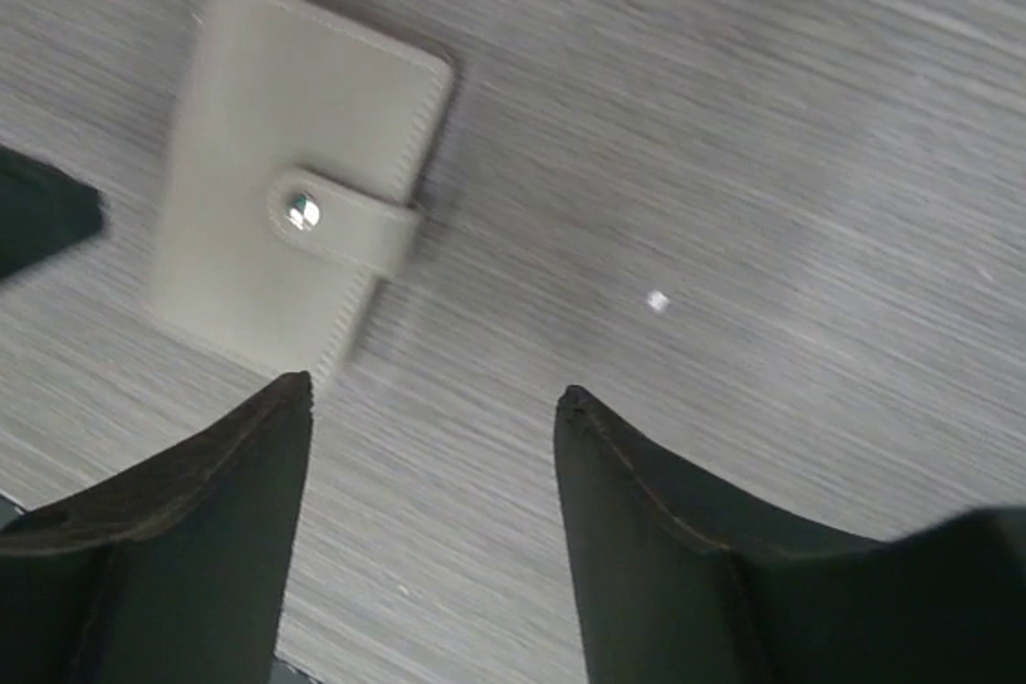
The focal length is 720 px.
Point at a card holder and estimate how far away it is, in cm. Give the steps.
Position in the image: (306, 112)
Endpoints: (245, 363), (338, 16)
Span in the image = √((338 − 245)² + (363 − 16)²) = 359 px
Actual span ≈ 11.2 cm
Depth = focal length × actual span ÷ span in the image = 720 × 11.2 ÷ 359 = 22.5 cm
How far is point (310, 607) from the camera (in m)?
0.27
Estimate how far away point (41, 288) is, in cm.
26.3
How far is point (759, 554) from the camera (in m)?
0.06
